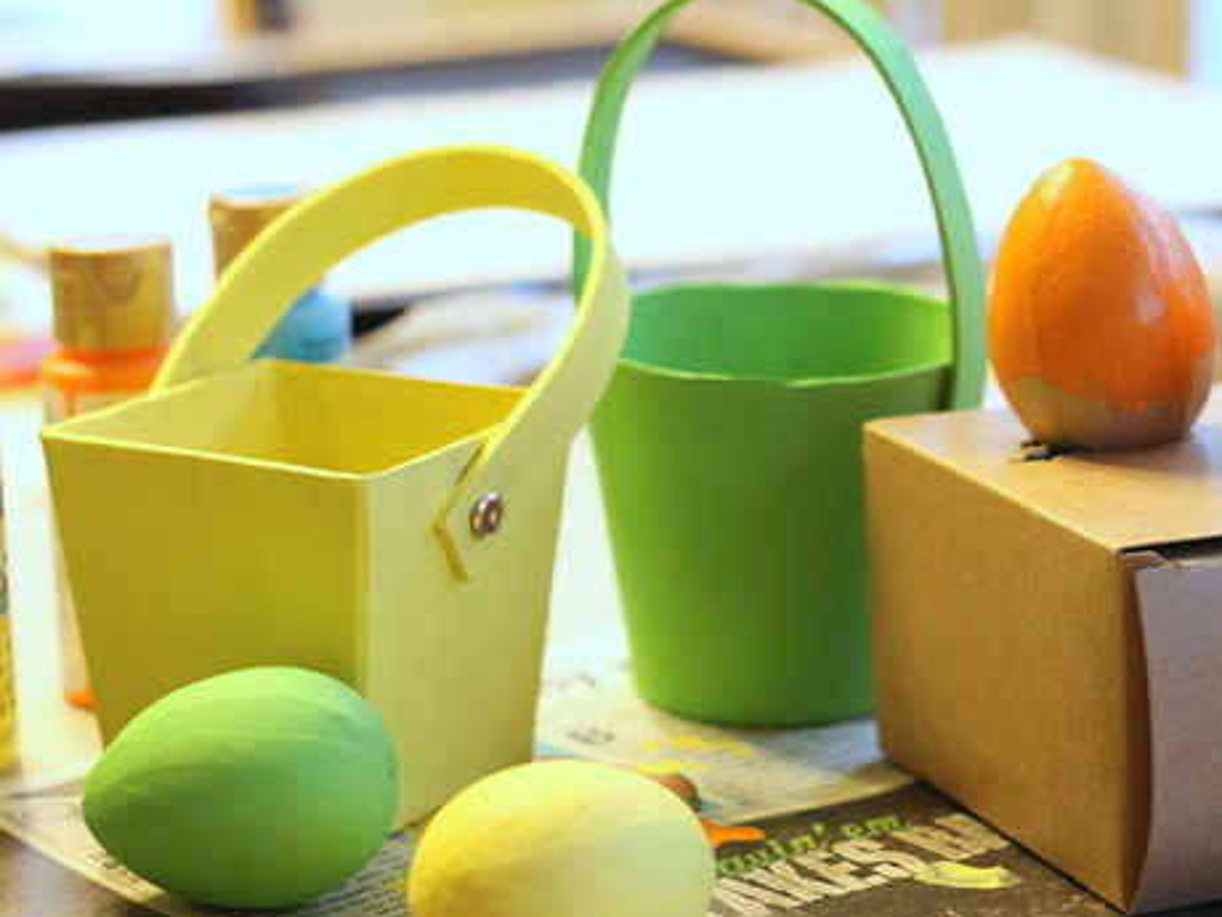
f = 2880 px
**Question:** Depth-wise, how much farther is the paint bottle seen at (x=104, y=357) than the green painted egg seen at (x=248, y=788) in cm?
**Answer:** By about 11.4 cm.

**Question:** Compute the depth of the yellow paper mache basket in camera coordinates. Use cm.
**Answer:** Around 58.0 cm.

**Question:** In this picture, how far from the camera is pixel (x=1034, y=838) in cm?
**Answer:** That's 60.6 cm.

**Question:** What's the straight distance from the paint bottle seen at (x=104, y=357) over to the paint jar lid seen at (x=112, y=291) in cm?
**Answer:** About 1.7 cm.

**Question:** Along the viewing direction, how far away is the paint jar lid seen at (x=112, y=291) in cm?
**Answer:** Roughly 66.3 cm from the viewpoint.

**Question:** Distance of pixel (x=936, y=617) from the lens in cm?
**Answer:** The camera is 62.6 cm from pixel (x=936, y=617).

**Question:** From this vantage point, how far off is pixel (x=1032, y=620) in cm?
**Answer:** Roughly 58.8 cm from the viewpoint.

